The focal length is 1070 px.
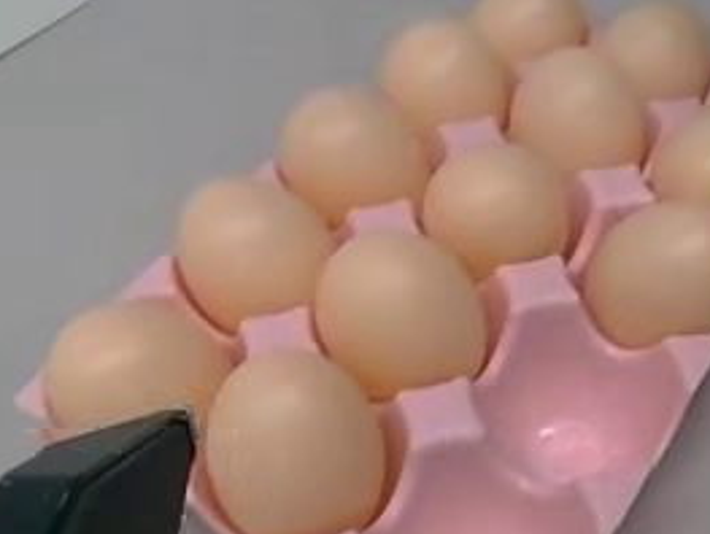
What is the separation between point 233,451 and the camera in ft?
0.720

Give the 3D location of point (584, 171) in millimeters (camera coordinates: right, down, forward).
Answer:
(62, -26, 291)

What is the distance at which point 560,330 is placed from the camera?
0.255 metres

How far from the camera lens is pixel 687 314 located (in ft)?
0.801

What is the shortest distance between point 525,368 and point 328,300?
0.166ft

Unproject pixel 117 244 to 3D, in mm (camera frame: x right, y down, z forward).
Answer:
(-71, -6, 334)

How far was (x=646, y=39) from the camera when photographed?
0.332 metres

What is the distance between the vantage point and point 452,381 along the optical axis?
238 millimetres

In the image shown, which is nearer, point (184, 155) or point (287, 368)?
point (287, 368)

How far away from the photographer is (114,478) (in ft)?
0.267

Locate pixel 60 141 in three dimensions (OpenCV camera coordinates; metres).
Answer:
(-0.098, -0.041, 0.375)

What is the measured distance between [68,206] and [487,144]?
141 millimetres

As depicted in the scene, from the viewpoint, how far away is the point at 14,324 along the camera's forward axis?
0.309m

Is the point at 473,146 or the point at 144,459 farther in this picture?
the point at 473,146

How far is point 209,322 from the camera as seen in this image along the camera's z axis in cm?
27.1

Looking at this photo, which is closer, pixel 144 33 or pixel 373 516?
pixel 373 516

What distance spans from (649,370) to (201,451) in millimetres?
105

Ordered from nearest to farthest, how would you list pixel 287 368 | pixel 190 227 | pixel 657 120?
pixel 287 368, pixel 190 227, pixel 657 120

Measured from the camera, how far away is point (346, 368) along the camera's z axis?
0.804ft

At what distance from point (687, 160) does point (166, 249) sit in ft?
0.508

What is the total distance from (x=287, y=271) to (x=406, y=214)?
37mm

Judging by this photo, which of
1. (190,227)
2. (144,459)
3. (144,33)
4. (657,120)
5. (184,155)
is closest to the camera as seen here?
(144,459)

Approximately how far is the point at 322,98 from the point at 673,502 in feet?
0.466
